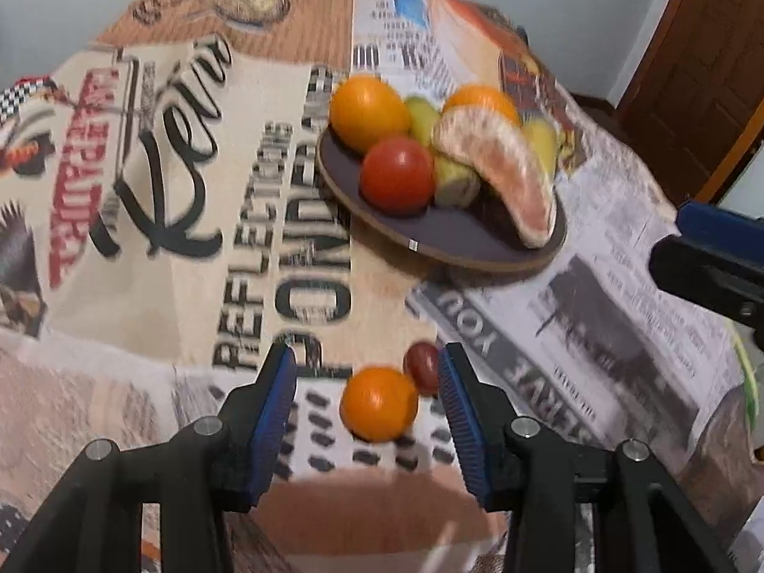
**Question:** Can you estimate how wide the red tomato actually is?
(A) 44 mm
(B) 13 mm
(C) 24 mm
(D) 7 mm
**Answer:** (A) 44 mm

**Question:** Checking: how far is the dark round plate at [460, 238] from the red tomato at [397, 170]?
(A) 62 mm
(B) 42 mm
**Answer:** (A) 62 mm

**Question:** Estimate the distance between the camera and the brown fruit at [421, 356].
(A) 260 mm
(B) 380 mm
(C) 178 mm
**Answer:** (C) 178 mm

